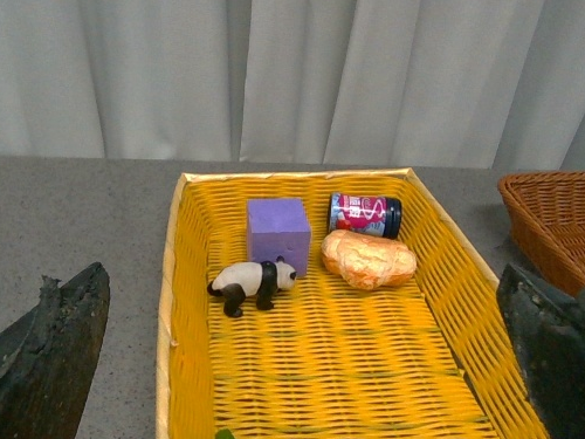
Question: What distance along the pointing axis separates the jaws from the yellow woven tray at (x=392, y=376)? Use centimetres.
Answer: ~18.4 centimetres

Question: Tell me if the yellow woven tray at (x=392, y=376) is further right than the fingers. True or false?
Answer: true

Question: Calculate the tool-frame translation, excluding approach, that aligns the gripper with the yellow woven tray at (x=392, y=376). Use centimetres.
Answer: right by 10.6 centimetres and down by 26.4 centimetres

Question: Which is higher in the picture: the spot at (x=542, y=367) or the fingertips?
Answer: the fingertips

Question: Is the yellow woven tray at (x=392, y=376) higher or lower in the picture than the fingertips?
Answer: lower

